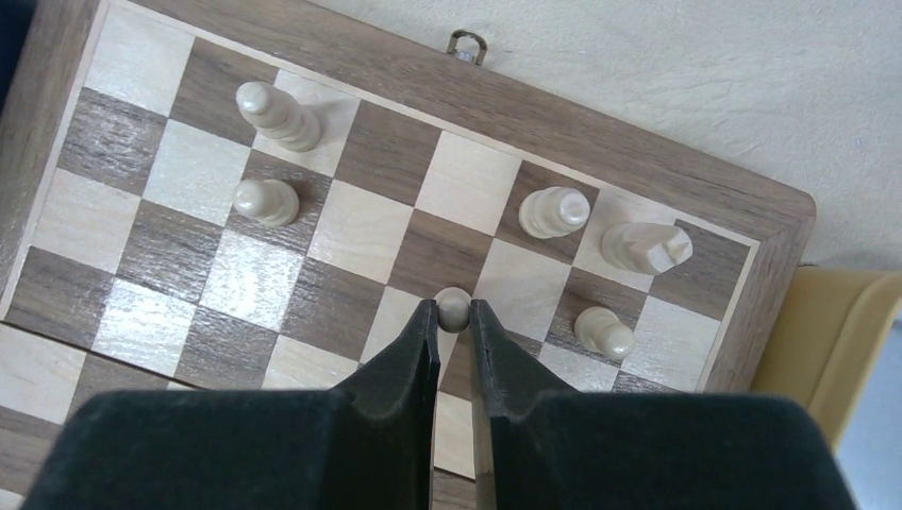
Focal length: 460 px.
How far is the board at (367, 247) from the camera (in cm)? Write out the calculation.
Actual size ~ 28.6 cm
Endpoints: (14, 247), (800, 247)
Apparent size = 800 - 14 = 786 px
Depth = focal length * actual size / apparent size = 460 * 28.6 / 786 = 16.7 cm
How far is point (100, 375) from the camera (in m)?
0.165
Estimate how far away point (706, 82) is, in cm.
19.2
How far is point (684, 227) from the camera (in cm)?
17.0
